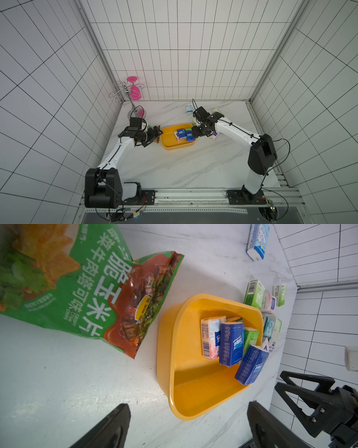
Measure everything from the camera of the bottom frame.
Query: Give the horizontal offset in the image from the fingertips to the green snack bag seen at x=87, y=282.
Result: left 7.7 cm
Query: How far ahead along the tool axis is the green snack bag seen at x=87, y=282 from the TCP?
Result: 4.3 cm
